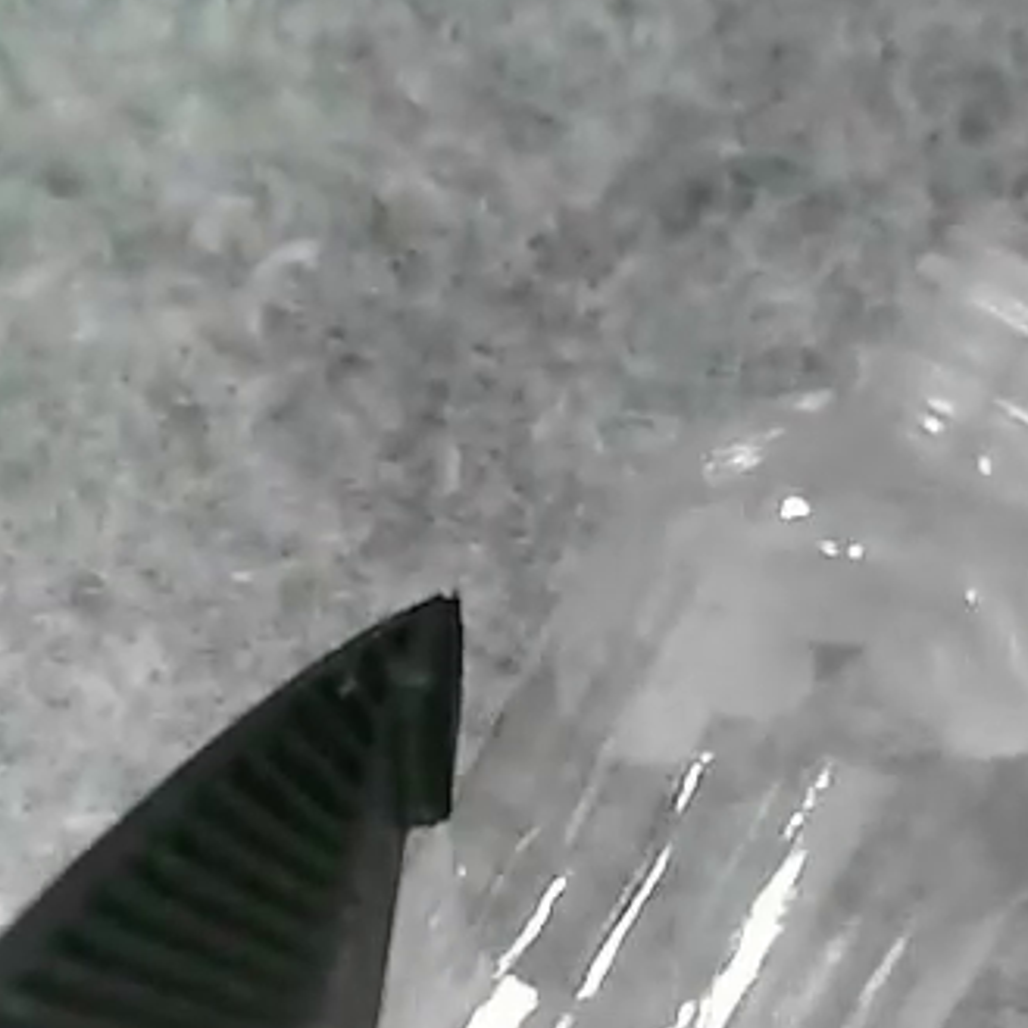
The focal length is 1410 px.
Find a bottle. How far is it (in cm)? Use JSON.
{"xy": [773, 785], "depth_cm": 12.8}
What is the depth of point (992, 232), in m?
0.123
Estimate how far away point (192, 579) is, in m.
0.135
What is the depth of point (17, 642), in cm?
13.7
